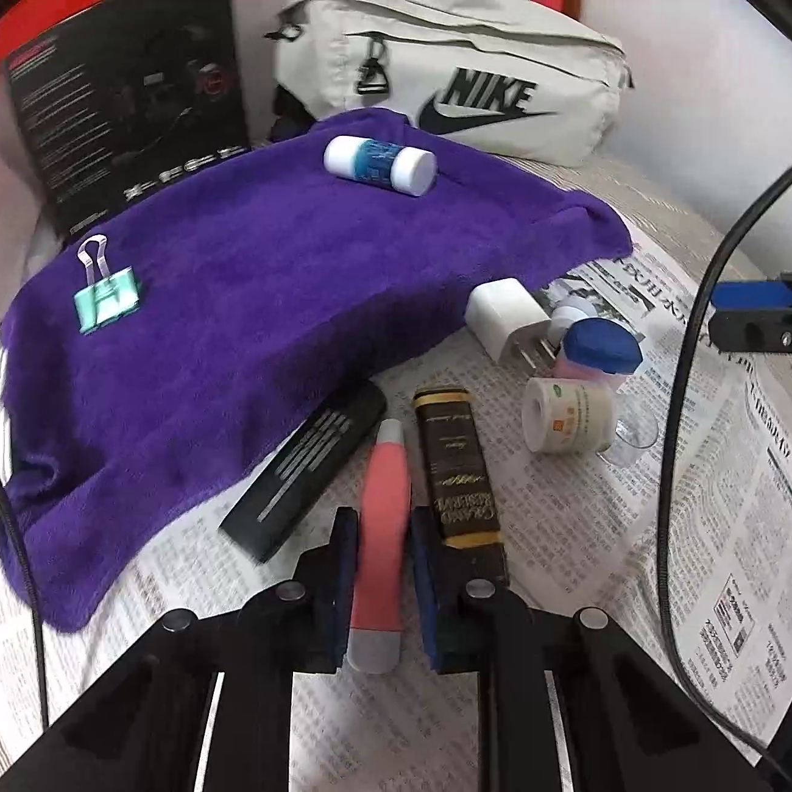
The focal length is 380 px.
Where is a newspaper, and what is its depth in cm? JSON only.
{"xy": [693, 487], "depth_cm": 12.7}
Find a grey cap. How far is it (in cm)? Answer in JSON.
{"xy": [374, 652], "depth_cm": 10.1}
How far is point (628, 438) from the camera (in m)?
0.143
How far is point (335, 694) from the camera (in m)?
0.097
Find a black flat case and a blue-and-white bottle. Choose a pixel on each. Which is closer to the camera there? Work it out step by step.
Black flat case: at (305, 469), depth ≈ 12.7 cm
Blue-and-white bottle: at (379, 164), depth ≈ 21.1 cm
Comparison: 12.7 < 21.1
Closer: black flat case
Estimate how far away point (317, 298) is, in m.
0.175
